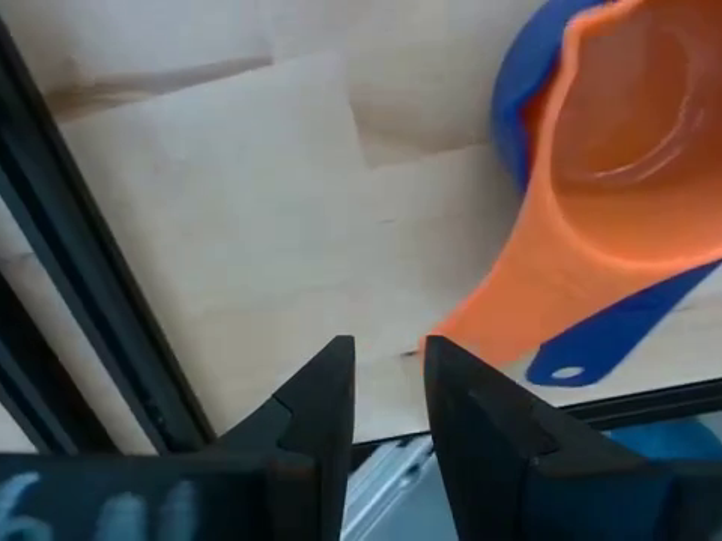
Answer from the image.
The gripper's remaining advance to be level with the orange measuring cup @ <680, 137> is 0.075 m.
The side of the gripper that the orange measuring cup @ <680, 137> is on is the right.
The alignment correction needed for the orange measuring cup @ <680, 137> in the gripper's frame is 0.103 m to the right and 0.043 m up.
